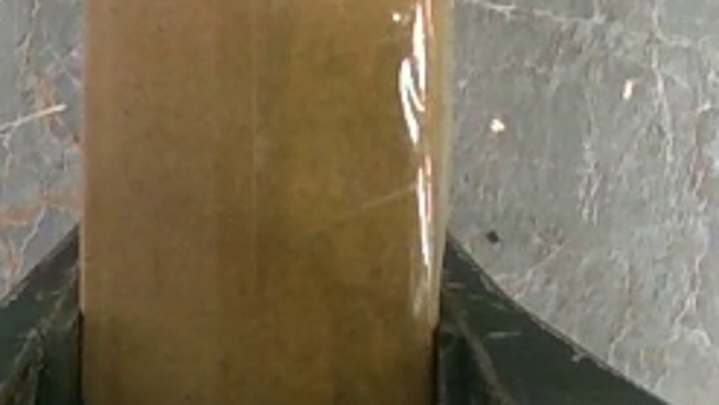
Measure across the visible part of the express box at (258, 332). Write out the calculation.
Physical size: about 3.2 cm
Edges: (79, 331), (434, 334)
Apparent size = sqrt((434 - 79)^2 + (334 - 331)^2) = 355 px
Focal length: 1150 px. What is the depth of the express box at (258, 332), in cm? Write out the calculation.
Depth = focal length * physical size / apparent size = 1150 * 3.2 / 355 = 10.4 cm
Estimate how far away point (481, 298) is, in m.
0.113
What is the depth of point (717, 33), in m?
0.218
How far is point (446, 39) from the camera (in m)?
0.105
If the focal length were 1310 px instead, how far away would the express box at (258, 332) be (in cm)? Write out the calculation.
Depth = focal length * physical size / apparent size = 1310 * 3.2 / 355 = 11.8 cm
